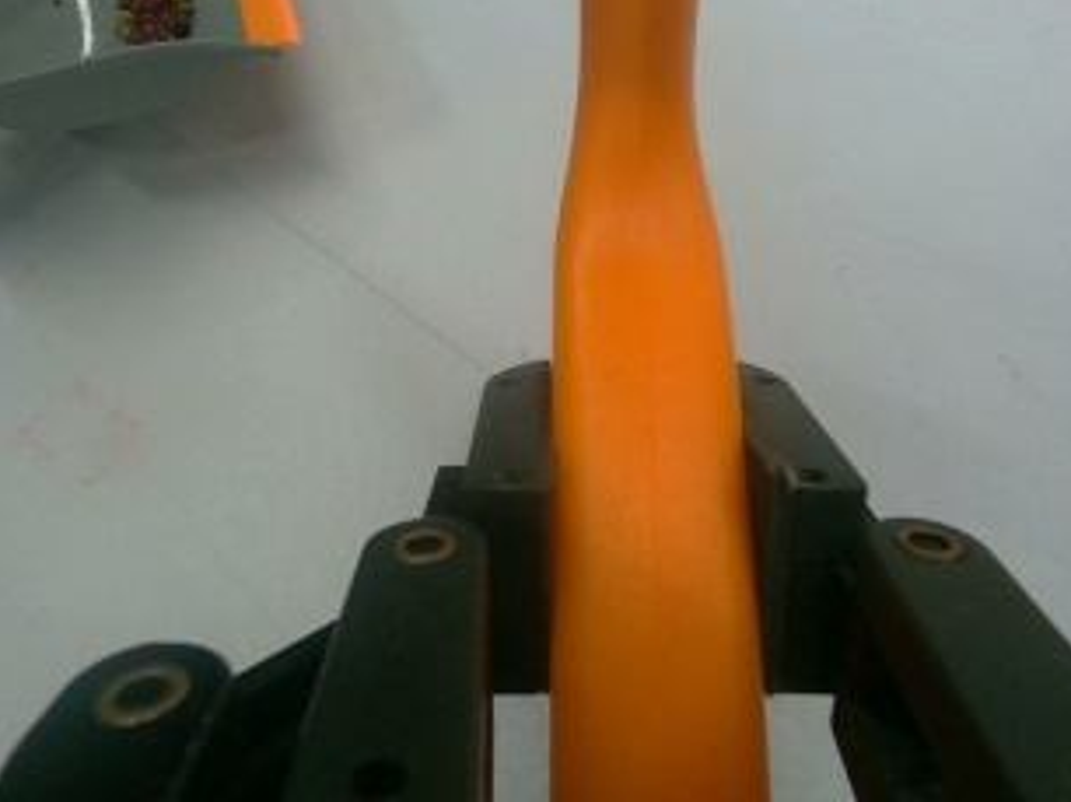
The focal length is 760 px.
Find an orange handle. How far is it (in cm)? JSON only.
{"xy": [659, 688], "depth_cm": 7.4}
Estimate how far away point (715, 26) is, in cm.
29.7
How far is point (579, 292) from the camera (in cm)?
9.4
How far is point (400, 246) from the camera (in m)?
0.268
